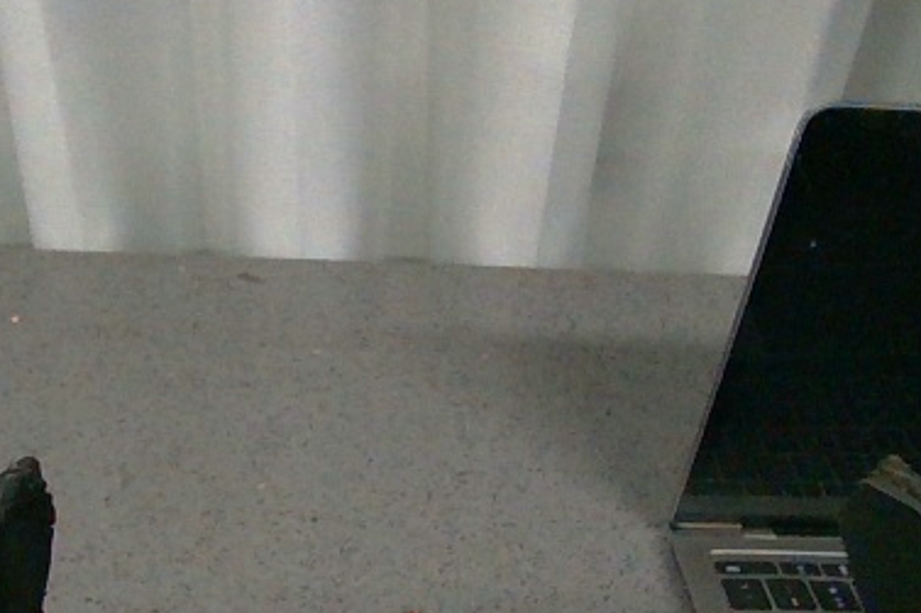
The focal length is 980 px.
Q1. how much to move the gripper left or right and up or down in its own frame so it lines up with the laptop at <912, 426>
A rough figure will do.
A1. 22 cm to the right; 17 cm down

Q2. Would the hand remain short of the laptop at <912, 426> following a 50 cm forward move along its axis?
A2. nope

